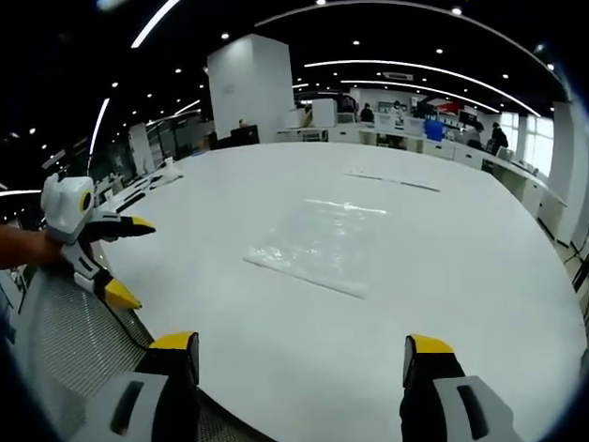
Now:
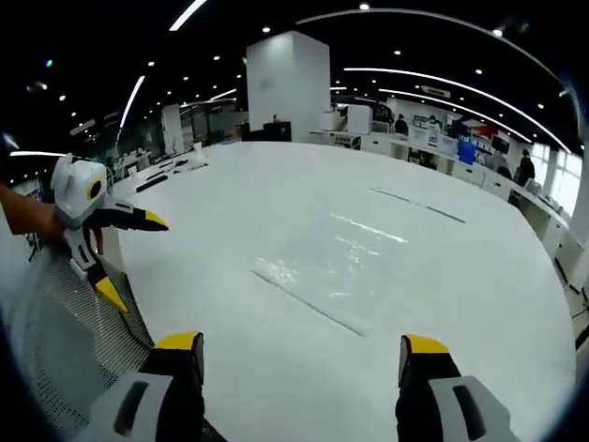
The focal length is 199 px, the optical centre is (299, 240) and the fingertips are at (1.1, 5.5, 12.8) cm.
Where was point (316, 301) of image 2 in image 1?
[309, 275]
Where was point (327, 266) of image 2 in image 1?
[315, 243]
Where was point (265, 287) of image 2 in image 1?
[257, 271]
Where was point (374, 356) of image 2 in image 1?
[375, 315]
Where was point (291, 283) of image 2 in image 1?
[282, 264]
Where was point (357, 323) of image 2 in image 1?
[352, 287]
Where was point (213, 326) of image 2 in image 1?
[210, 316]
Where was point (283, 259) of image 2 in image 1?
[272, 244]
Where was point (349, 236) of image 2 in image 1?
[331, 215]
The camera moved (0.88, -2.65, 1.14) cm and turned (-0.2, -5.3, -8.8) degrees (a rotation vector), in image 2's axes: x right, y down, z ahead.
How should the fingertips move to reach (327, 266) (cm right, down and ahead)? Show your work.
In image 1: (315, 243)
Lens distortion: small
Without the rotation = (315, 243) rotated by (0.2, 5.3, 8.8) degrees = (333, 246)
Shift in y = 246 − 266 = -20 px
Pixels from centre = 246 − 240 = 6 px
Depth = (focal length × move down − pixels from centre × move ahead) / shift = (199 × (-2.65) − 6 × 1.14) / (-20) = (-527.35 − 6.84) / (-20) = -534.19 / (-20) = 26.7 cm
Right of the camera = (x − centre x) × depth / focal length = (327 − 299) × 26.7 / 199 = 3.8 cm
Down from the camera = (y − centre y) × depth / focal length = (266 − 240) × 26.7 / 199 = 3.5 cm
Offset = (right, down, depth) − fingertips = (3.8, 3.5, 26.7) − (1.1, 5.5, 12.8) = (2.7, -2.0, 13.9) cm
If I closed now, would that point be between the fingertips? no
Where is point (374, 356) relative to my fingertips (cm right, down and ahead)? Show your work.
In image 1: (375, 315)
Lens distortion: too large to triangulate
Depth ≈ 16.2 cm
Right of the camera ≈ 7.4 cm
Down from the camera ≈ 11.4 cm
Offset = (right, down, depth) − fingertips = (7.4, 11.4, 16.2) − (1.1, 5.5, 12.8) = (6.3, 5.9, 3.4) cm
If I closed now, would that point be between the fingertips? no
